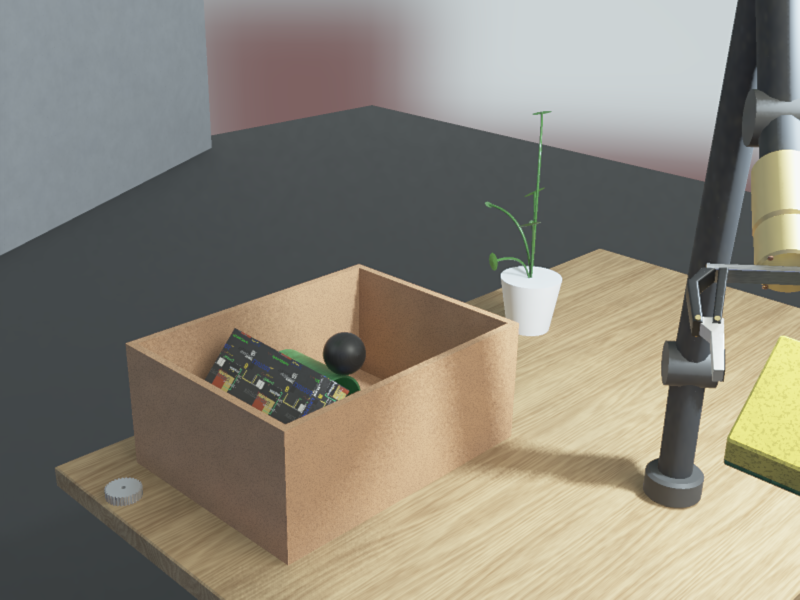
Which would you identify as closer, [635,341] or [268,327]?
[268,327]

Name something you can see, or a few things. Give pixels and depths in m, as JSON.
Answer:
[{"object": "ball", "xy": [344, 353], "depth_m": 1.295}, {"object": "box", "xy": [271, 379], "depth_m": 1.246}]

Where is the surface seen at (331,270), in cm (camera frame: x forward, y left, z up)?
(440.2, 29.7, 12.8)

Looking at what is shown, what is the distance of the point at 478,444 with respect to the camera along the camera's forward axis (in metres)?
1.336

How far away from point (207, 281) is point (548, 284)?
9.178 feet

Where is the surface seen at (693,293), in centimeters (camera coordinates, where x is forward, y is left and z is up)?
(83.7, -24.2, 0.5)

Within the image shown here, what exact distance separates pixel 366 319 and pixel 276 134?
532.8cm

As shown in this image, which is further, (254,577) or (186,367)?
(186,367)

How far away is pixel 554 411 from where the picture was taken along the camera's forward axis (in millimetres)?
1458

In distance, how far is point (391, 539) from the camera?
3.837 ft

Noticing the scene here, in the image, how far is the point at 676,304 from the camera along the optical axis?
1.835 meters

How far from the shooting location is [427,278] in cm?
433.5

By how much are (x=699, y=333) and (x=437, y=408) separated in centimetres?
47.2

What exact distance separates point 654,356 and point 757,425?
903mm

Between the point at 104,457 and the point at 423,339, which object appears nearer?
the point at 104,457

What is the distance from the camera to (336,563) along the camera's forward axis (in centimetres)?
112.7

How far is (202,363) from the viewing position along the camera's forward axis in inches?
52.45

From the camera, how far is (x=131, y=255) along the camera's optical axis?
14.853 feet
